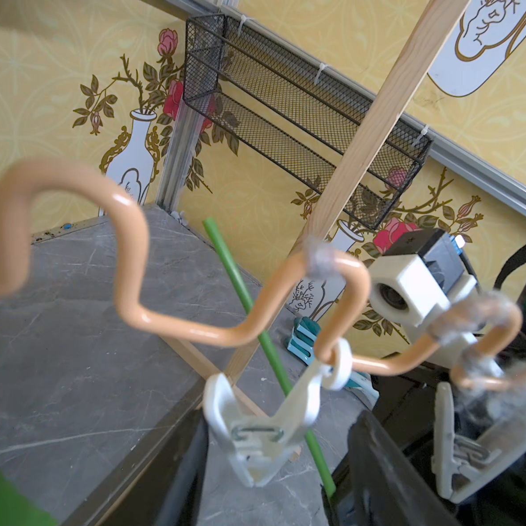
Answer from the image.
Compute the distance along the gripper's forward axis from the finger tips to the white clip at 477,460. Around 1.9 centimeters to go.
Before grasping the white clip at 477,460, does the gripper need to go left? no
